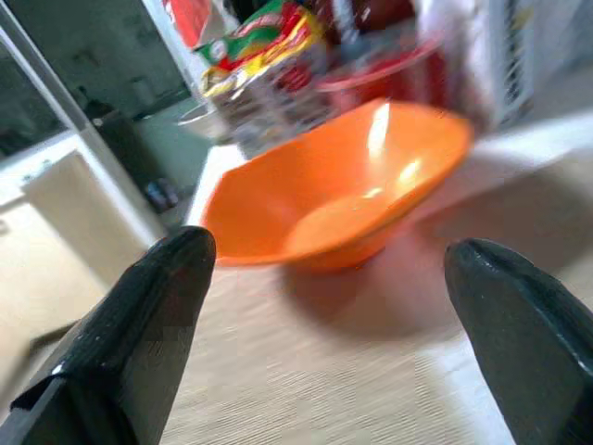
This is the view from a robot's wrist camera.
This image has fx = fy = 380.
Looking through the camera, the spot at <555, 69> is about 0.356 meters away.
Looking through the camera, the spot at <524, 99> is about 0.331 meters away.
Looking through the camera, the spot at <231, 397> is about 0.199 meters away.
Looking through the camera, the spot at <510, 345> is about 0.074 meters away.
Looking through the camera, the spot at <472, 336> is about 0.090 meters away.
Looking through the camera, the spot at <184, 336> is about 0.082 meters away.
Along the camera's viewing axis, the spot at <238, 321> is 0.250 meters out.
